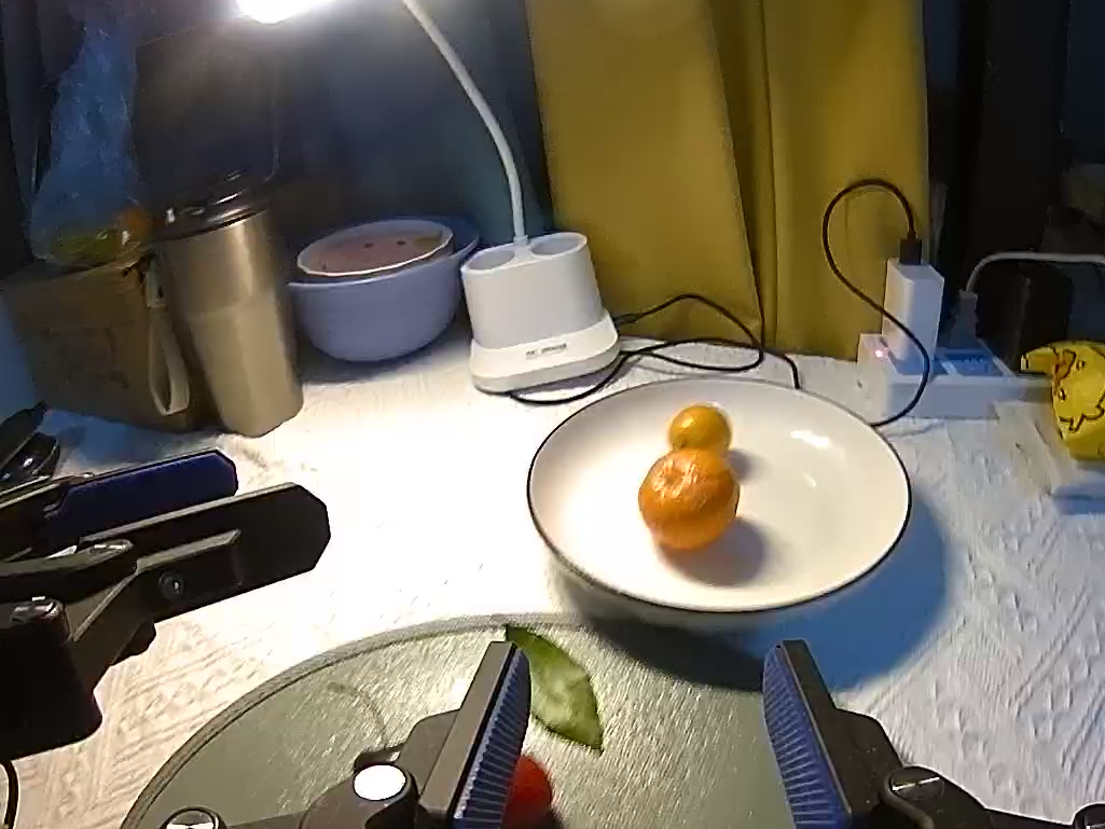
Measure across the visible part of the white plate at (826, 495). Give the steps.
Actual span: about 17.3 cm
Opposite edges: (528, 500), (910, 500)
Span in the image = 910 - 528 = 382 px
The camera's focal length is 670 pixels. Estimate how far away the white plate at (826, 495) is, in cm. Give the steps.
Depth = focal length * actual span / span in the image = 670 * 17.3 / 382 = 30.3 cm
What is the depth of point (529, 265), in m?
0.426
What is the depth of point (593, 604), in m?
0.280
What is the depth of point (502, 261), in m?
0.450
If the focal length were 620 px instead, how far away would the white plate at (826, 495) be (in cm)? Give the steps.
Depth = focal length * actual span / span in the image = 620 * 17.3 / 382 = 28.1 cm
